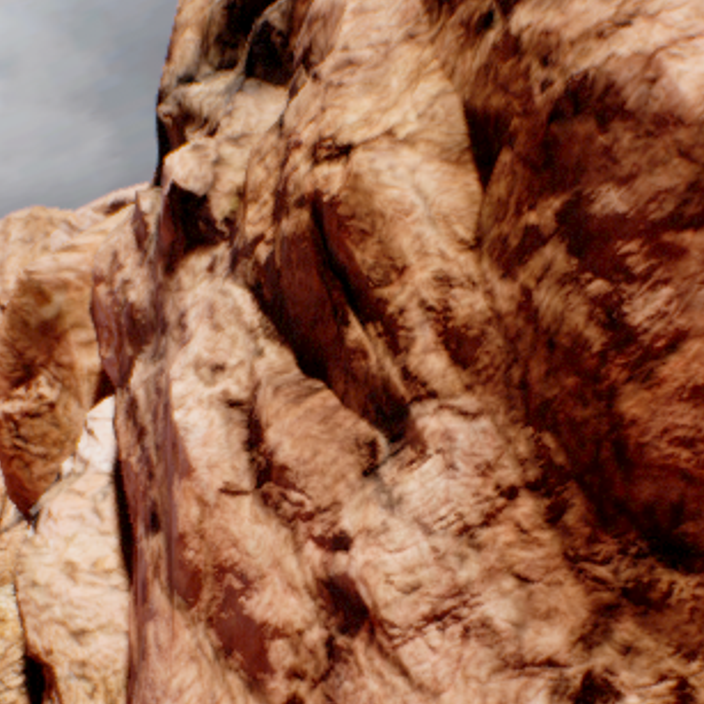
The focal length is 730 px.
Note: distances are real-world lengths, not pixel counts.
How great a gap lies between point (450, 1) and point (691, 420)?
250 cm

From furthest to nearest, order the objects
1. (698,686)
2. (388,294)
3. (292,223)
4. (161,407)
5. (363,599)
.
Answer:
(161,407) > (292,223) > (388,294) > (363,599) > (698,686)

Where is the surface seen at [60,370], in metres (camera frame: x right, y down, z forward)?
(-3.50, 0.29, 8.99)

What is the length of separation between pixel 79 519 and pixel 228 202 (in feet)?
10.0

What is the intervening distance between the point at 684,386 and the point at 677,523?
43 cm

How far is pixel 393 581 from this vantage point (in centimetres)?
272

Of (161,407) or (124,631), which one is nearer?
(161,407)

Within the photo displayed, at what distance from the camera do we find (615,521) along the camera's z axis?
89.8 inches

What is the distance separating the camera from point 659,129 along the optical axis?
2.27 metres

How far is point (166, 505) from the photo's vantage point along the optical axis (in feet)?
14.2

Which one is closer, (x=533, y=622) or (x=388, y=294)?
(x=533, y=622)

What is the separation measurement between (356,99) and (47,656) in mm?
4873

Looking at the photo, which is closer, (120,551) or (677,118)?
(677,118)

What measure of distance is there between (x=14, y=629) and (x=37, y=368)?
329cm

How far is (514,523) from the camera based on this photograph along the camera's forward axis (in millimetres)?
2481

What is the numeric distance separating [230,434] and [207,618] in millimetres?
938

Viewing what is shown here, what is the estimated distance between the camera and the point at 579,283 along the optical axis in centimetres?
238

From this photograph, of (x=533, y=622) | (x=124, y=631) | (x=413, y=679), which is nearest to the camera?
(x=533, y=622)

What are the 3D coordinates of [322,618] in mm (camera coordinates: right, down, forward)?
(-127, 1150, 3012)

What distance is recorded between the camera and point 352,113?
12.6 feet

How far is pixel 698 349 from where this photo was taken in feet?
6.84

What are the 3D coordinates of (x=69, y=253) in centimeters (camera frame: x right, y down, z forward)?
(-322, -105, 876)

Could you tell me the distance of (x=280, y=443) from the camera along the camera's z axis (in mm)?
3423
